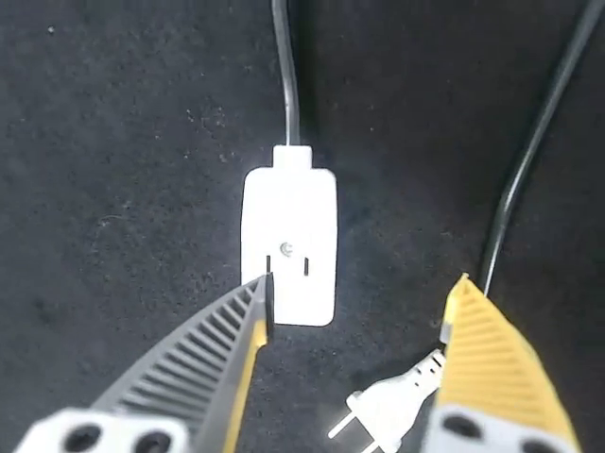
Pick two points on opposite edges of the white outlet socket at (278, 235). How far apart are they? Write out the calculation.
Physical span: about 3.0 cm
Endpoints: (241, 235), (337, 235)
Span in the image = 337 - 241 = 96 px
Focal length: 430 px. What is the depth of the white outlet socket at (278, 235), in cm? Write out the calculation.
Distance from the camera = focal length * physical span / span in the image = 430 * 3.0 / 96 = 13.4 cm
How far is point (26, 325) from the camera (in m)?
0.178
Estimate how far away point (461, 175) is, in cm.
13.8
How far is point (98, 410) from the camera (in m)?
0.077
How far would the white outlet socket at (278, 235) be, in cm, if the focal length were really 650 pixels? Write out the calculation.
Distance from the camera = focal length * physical span / span in the image = 650 * 3.0 / 96 = 20.3 cm
